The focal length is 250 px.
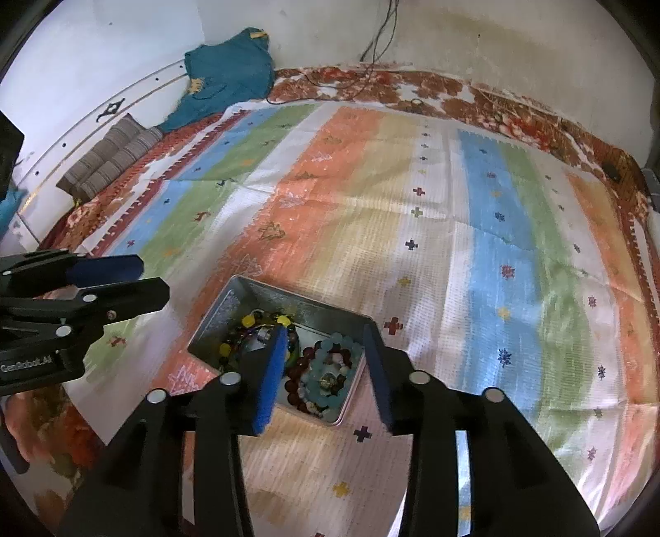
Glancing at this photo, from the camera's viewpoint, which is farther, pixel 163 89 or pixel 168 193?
pixel 163 89

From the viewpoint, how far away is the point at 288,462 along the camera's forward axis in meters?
0.175

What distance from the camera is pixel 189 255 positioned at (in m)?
0.332

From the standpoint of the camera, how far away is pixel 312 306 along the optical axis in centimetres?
22.2

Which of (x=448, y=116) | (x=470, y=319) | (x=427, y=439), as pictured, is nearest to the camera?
(x=427, y=439)

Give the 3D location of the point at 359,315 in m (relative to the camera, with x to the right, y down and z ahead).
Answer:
(0.024, 0.036, 0.200)

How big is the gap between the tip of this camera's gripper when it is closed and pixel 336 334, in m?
0.119

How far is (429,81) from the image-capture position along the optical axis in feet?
2.121

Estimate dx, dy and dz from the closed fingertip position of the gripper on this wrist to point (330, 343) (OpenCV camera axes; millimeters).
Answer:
(0, 36, 114)

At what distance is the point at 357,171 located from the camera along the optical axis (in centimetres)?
41.9

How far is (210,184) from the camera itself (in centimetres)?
43.1

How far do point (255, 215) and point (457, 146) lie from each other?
0.452 metres

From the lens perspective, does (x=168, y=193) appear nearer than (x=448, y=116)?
Yes

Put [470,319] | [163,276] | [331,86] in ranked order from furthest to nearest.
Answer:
[331,86], [163,276], [470,319]

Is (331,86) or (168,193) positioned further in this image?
(331,86)

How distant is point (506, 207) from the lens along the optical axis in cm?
35.1

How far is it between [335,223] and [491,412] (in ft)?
1.042

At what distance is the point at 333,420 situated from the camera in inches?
7.71

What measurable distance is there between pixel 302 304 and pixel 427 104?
28.49 inches

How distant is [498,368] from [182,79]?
1414 mm

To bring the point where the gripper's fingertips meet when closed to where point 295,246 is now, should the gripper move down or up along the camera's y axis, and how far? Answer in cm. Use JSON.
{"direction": "up", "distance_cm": 6.7}

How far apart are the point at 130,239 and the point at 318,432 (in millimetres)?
454

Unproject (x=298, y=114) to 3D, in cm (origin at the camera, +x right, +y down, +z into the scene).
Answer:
(-8.4, -42.1, 59.2)

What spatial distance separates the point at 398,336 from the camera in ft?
0.817

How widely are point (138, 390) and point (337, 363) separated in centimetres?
23.7

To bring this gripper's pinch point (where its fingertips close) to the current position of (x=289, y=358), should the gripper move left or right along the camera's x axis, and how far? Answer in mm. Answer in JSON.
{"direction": "left", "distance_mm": 41}

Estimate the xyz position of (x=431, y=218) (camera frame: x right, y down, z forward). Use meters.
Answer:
(0.144, -0.073, 0.335)
